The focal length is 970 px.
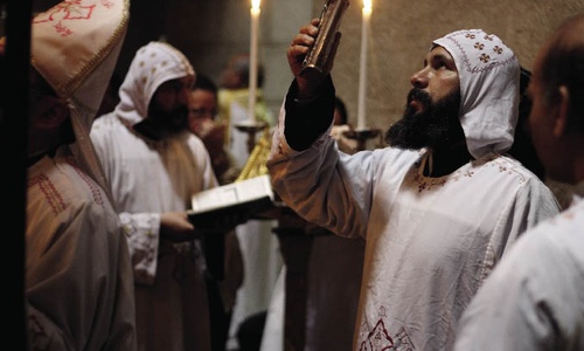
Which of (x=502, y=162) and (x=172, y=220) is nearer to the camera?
(x=502, y=162)

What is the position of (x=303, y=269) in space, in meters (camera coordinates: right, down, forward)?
(0.05, 0.44, 4.56)

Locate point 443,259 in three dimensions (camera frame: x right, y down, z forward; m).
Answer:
(0.48, 0.26, 3.07)

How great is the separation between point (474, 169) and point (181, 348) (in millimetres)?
2164

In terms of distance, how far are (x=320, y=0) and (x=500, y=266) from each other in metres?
3.36

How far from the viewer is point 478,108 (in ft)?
10.6

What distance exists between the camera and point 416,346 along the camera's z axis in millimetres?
3068

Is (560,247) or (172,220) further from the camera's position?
(172,220)

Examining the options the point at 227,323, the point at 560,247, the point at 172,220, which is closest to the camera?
the point at 560,247

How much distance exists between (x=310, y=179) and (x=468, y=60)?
2.21ft

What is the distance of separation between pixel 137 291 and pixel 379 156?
1.71m

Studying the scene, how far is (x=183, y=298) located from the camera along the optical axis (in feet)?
16.1

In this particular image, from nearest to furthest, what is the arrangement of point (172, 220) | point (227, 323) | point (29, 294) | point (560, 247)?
point (560, 247) → point (29, 294) → point (172, 220) → point (227, 323)

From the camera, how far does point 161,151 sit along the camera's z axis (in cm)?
507

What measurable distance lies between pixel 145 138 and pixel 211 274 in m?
0.79

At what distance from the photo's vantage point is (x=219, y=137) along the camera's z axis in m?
6.32

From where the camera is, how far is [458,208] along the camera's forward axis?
3.13m

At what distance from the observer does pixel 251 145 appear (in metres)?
4.61

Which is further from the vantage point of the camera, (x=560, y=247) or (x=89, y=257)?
(x=89, y=257)

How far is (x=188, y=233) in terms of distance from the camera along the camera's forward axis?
458 centimetres

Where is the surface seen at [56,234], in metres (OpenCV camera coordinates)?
(-0.64, 0.16, 2.64)

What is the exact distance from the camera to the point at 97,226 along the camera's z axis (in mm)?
2705

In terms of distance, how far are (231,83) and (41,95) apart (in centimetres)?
612
